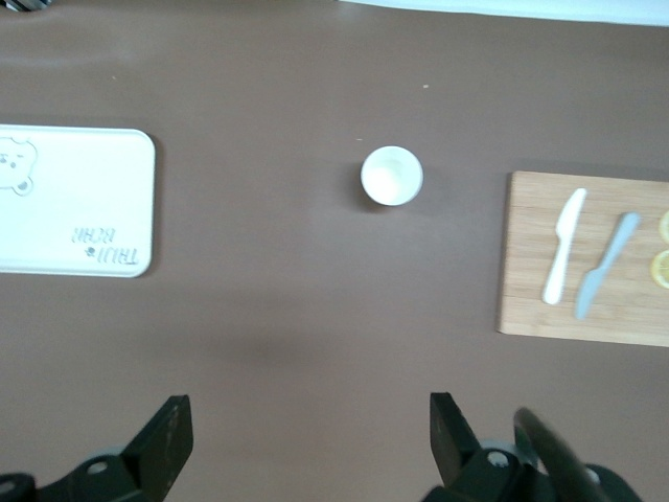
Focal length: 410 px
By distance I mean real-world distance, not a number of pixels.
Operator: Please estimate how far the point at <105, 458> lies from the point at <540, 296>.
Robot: Close to 599 millimetres.
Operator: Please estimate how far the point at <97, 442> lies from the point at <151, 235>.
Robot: Close to 326 millimetres.
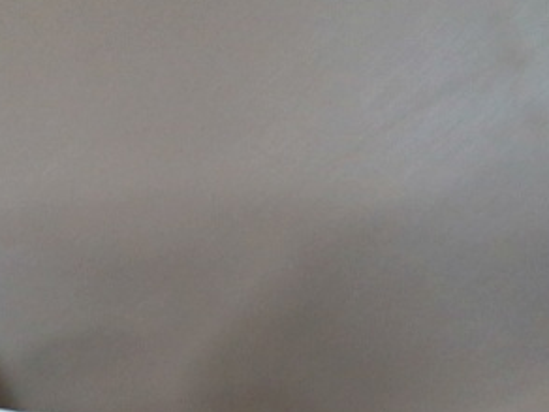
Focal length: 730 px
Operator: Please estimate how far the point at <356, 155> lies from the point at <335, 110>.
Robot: Close to 17 millimetres.
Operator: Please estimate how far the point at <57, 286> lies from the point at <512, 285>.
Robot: Close to 166 millimetres.
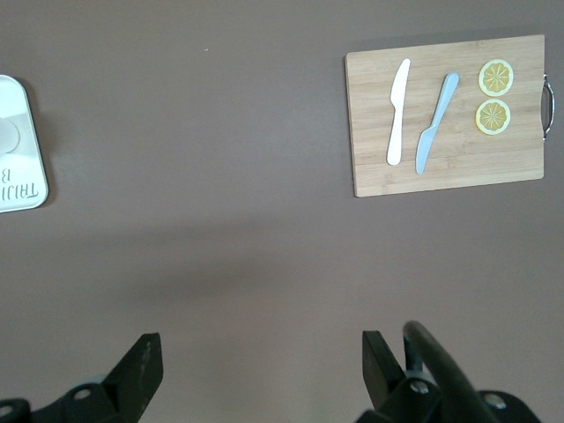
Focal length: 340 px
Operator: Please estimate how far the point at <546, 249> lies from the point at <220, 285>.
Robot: Close to 597 millimetres.
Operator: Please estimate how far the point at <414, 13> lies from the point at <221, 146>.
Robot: Close to 391 millimetres.
